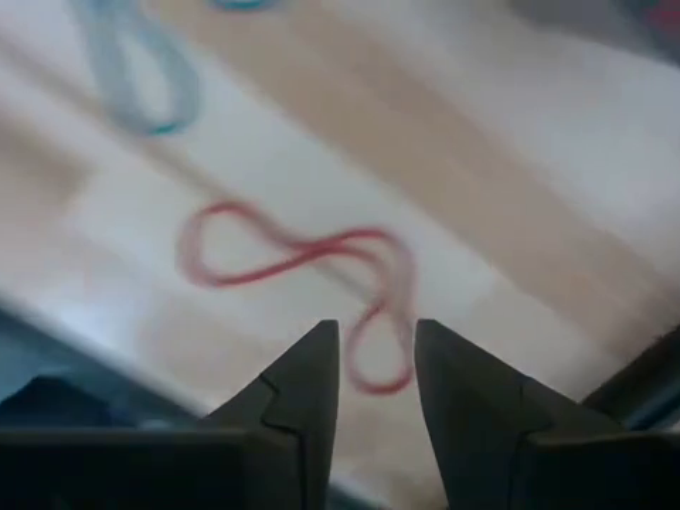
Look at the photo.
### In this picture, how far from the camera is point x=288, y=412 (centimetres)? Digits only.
6.3

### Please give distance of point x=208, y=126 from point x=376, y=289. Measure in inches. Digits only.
3.7

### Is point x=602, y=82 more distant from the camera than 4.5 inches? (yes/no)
Yes.

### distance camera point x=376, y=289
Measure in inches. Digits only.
7.8

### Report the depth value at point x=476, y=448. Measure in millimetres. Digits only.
72

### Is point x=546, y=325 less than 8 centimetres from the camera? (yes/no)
No.

